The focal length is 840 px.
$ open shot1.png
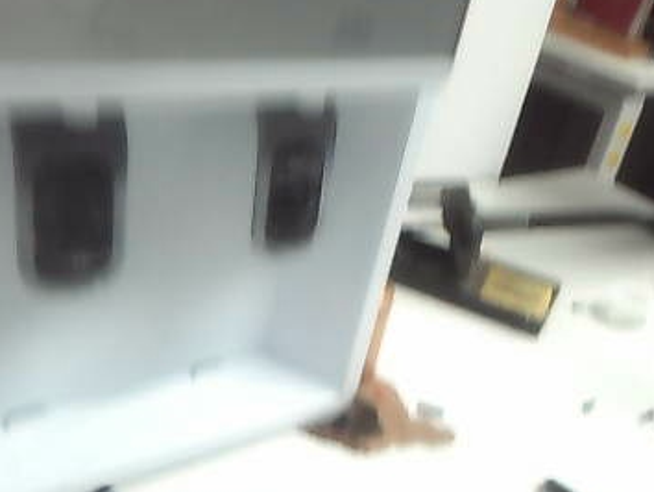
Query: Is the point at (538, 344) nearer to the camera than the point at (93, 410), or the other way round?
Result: It's the point at (93, 410).
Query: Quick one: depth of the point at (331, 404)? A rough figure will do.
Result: I'd estimate 0.49 meters.
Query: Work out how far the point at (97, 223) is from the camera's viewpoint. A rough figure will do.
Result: Maybe 0.34 meters.
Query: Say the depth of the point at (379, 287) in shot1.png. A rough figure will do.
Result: 0.46 meters or so.
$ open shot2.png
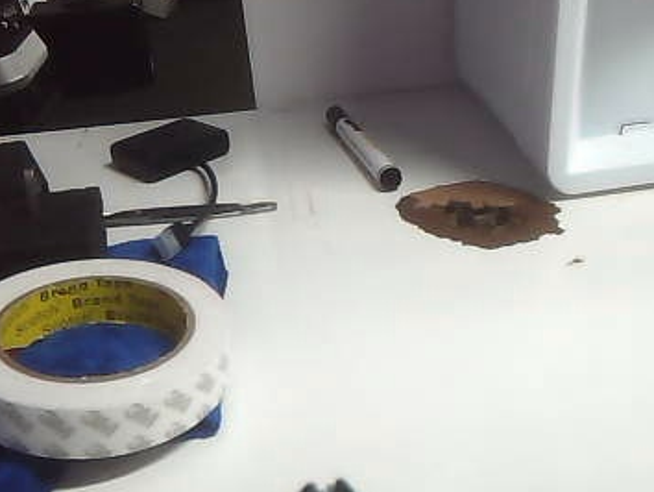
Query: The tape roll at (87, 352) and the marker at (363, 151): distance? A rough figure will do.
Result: Roughly 0.29 meters in a straight line.
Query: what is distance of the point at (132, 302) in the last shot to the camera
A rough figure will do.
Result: It's roughly 0.38 meters from the lens.
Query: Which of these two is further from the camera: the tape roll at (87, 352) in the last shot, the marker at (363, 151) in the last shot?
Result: The marker is farther.
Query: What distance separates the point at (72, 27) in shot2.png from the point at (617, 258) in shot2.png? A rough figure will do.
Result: Looks like 3.08 meters.
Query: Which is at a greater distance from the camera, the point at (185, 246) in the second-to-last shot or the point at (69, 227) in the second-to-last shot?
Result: The point at (185, 246) in the second-to-last shot is more distant.
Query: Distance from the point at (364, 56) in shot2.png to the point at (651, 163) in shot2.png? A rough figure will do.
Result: About 0.28 meters, straight-line.
